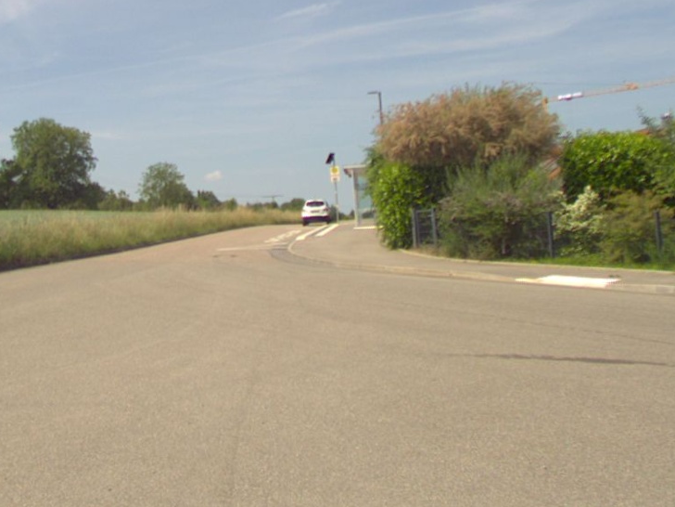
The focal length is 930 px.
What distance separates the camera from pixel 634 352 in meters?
10.7

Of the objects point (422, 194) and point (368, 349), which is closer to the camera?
point (368, 349)

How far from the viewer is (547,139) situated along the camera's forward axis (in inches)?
1049

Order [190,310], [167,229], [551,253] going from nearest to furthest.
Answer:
[190,310], [551,253], [167,229]

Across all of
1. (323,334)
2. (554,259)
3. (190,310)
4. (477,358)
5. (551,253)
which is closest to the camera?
(477,358)

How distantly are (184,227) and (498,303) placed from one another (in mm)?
30765

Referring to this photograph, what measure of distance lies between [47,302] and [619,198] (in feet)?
59.4

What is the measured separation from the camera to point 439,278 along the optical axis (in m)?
22.4

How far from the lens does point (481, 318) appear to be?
1364 centimetres

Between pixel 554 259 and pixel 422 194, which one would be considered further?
pixel 422 194

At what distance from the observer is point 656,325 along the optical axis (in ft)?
43.0

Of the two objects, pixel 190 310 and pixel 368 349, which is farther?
pixel 190 310

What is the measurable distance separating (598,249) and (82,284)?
12.4 m

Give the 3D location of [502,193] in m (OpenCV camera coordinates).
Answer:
(3.99, -1.51, 25.00)

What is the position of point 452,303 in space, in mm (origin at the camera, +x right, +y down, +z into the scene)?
(1711, 747, 15588)

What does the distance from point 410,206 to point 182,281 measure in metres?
9.47

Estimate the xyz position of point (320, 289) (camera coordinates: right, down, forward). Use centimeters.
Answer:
(-38, 66, 1805)

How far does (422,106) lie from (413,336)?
1587 centimetres

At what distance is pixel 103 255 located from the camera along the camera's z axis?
98.3 ft

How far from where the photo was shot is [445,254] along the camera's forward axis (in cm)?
2558

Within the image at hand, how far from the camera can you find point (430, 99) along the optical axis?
2819 cm

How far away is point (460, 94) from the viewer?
3133cm

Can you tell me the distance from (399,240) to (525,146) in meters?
4.13
